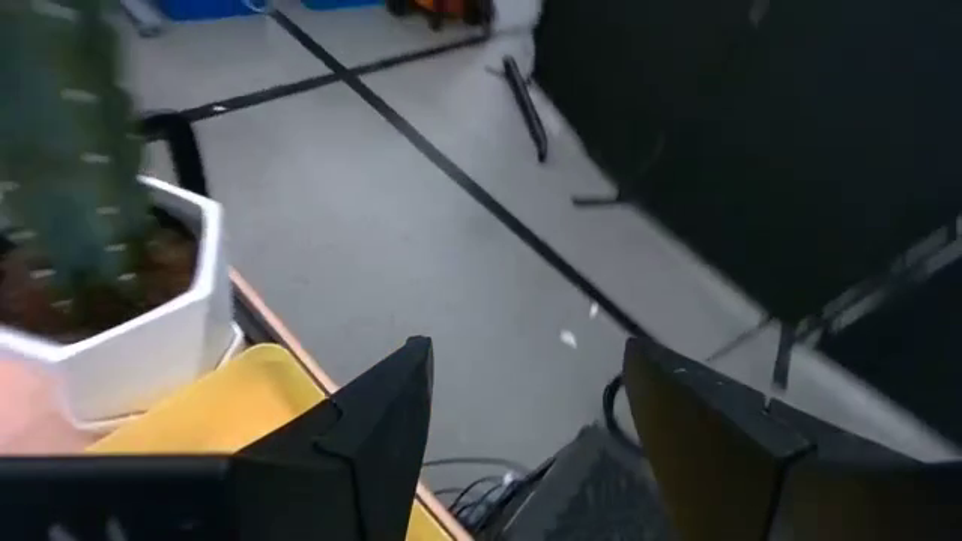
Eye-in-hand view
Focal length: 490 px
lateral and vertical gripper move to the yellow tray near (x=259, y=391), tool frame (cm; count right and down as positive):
[-18.1, 15.8]
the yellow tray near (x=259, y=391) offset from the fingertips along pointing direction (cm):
21.8
